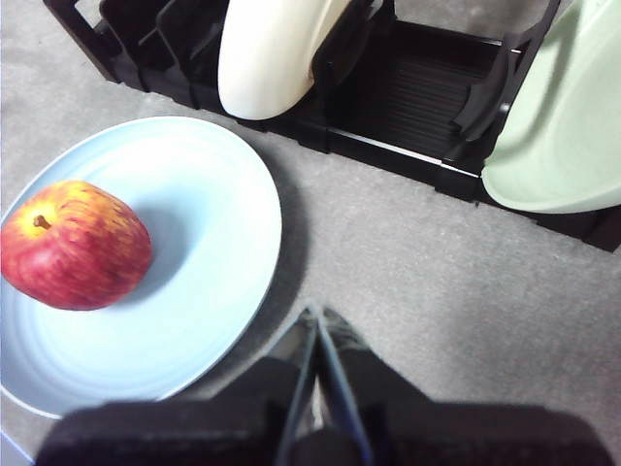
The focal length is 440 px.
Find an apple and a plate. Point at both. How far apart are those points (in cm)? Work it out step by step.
Apple: pixel (73, 246), depth ≈ 22.0 cm
Plate: pixel (195, 252), depth ≈ 28.0 cm
Offset across the image ≈ 4.4 cm
Depth offset = 28.0 − 22.0 = 6.0 cm
Total distance = √(offset across the image² + depth offset²) = √(4.4² + 6.0²) = 7.4 cm
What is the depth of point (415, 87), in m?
0.306
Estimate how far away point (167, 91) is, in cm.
34.5
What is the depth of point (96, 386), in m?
0.246
